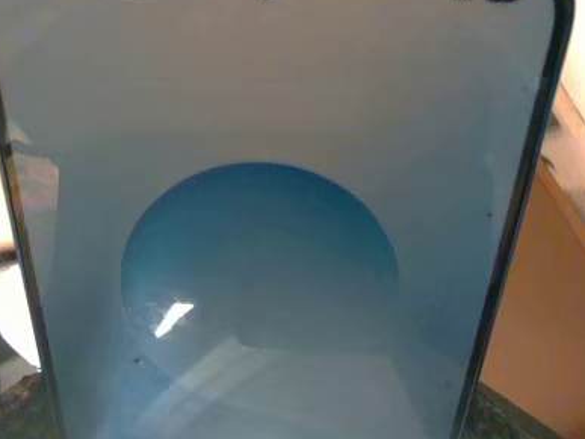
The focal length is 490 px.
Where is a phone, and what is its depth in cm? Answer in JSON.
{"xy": [271, 112], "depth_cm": 6.5}
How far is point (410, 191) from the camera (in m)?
0.07
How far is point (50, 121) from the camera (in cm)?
6.6
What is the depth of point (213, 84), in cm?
6.3
